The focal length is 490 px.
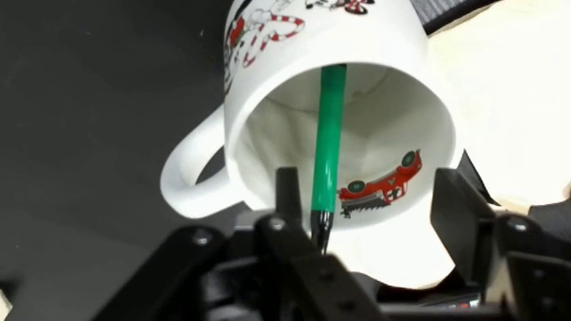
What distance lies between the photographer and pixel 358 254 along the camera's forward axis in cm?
38.7

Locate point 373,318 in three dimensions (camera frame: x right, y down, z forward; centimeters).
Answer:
(1.5, 2.7, 8.5)

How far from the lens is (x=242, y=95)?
0.570 feet

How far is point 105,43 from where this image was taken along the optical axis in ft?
0.866

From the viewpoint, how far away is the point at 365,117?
0.262 metres

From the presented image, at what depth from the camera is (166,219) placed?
13.97 inches

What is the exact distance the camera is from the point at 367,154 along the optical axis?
0.790 feet

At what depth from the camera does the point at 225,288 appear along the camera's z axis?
4.57 inches

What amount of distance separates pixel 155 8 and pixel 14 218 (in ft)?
0.647

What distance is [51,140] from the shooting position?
30.4 cm

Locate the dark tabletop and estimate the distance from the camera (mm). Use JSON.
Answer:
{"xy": [66, 83], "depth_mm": 278}

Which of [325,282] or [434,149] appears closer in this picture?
[325,282]

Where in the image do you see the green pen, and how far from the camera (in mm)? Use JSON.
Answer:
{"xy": [330, 130], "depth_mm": 213}

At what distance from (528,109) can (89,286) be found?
0.351 m

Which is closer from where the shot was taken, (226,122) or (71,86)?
(226,122)

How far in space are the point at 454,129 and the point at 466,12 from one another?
0.113 m

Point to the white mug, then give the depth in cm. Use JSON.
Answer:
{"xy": [389, 40], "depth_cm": 16.9}

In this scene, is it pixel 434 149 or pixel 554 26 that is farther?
pixel 554 26

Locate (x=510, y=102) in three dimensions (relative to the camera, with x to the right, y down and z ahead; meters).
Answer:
(0.135, -0.035, 0.296)

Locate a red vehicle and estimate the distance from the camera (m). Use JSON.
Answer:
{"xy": [385, 183], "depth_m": 0.221}

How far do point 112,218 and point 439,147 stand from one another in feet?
0.808

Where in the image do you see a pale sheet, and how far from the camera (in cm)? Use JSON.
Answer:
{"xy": [546, 83], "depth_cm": 28.8}
